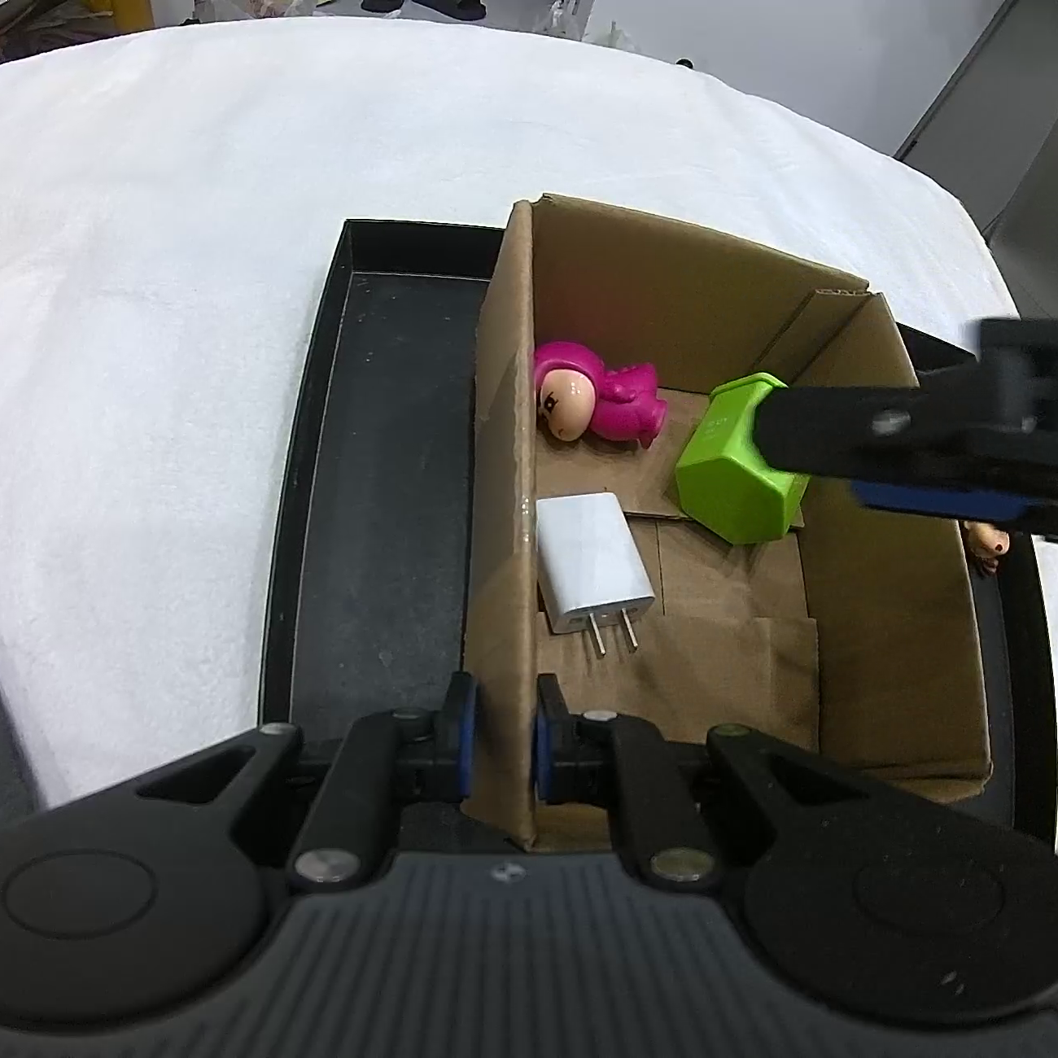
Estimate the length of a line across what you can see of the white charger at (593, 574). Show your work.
Real span ≈ 4.9 cm
Endpoints: (579, 495), (603, 625)
Span in pixels = √((603 - 579)² + (625 - 495)²) = 132 px
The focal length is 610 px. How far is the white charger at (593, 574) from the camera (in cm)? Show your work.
Distance = focal length × real span / span in pixels = 610 × 4.9 / 132 = 22.6 cm
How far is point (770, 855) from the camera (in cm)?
5.9
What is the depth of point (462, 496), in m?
0.251
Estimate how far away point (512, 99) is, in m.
0.376
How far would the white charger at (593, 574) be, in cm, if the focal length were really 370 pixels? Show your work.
Distance = focal length × real span / span in pixels = 370 × 4.9 / 132 = 13.7 cm
